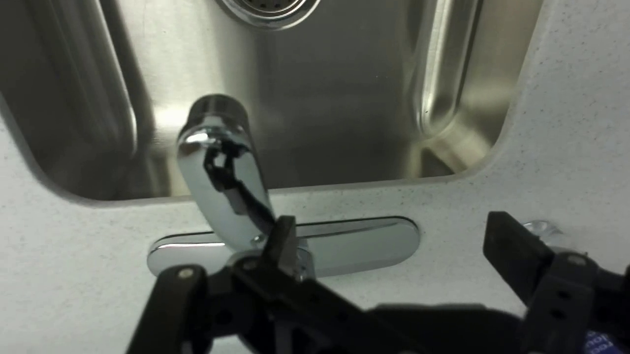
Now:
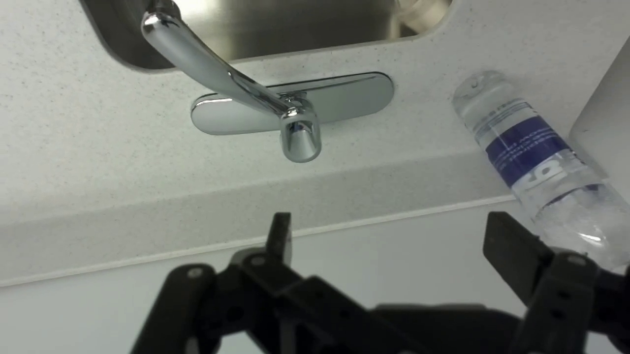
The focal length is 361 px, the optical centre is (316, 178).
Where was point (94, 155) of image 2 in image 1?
[9, 303]
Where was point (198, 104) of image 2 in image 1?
[159, 247]
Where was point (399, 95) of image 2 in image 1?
[427, 243]
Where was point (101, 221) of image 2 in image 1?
out of view
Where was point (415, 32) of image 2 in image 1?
[450, 172]
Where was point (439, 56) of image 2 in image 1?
[480, 201]
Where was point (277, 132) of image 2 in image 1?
hidden
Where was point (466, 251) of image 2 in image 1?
out of view
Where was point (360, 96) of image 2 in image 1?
[376, 245]
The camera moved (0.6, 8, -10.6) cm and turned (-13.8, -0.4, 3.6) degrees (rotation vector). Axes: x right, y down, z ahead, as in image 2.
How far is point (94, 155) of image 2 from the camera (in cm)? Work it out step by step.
In image 1: (9, 303)
Lens distortion: small
Without the rotation = (9, 303) rotated by (13.8, 0.4, -3.6) degrees = (36, 229)
Shift in y = 229 - 155 = 74 px
Pixels from centre = 229 - 178 = 51 px
Depth = (focal length · move down - pixels from centre · move ahead) / shift = (361 · 8 - 51 · (-10.6)) / 74 = (2888 - (-540.6)) / 74 = 3428.6 / 74 = 46.3 cm
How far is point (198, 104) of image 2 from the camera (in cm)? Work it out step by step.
In image 1: (159, 247)
Lens distortion: small
Without the rotation = (159, 247) rotated by (13.8, 0.4, -3.6) degrees = (167, 169)
Shift in y = 169 - 104 = 65 px
Pixels from centre = 169 - 178 = -9 px
Depth = (focal length · move down - pixels from centre · move ahead) / shift = (361 · 8 - (-9) · (-10.6)) / 65 = (2888 - 95.4) / 65 = 2792.6 / 65 = 43.0 cm
